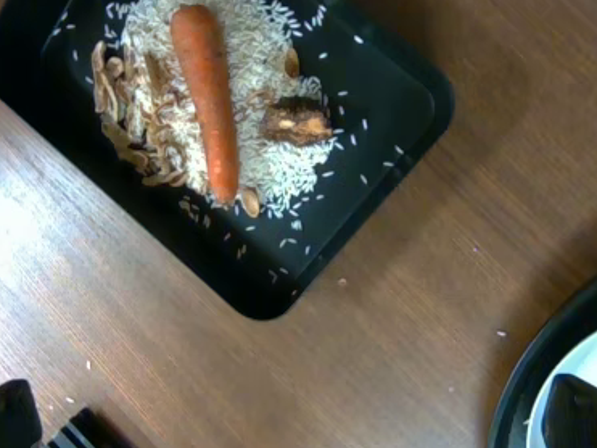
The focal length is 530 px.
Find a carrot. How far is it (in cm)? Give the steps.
Position in the image: (195, 31)
Edges: (189, 5), (236, 191)
Apparent size = sqrt((236 - 189)^2 + (191 - 5)^2) = 192 px
True size ≈ 11.8 cm
Depth = focal length * true size / apparent size = 530 * 11.8 / 192 = 32.6 cm
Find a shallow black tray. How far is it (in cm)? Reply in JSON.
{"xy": [53, 23], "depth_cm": 37.2}
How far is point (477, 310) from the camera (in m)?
0.336
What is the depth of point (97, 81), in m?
0.366
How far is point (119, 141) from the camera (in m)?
0.368
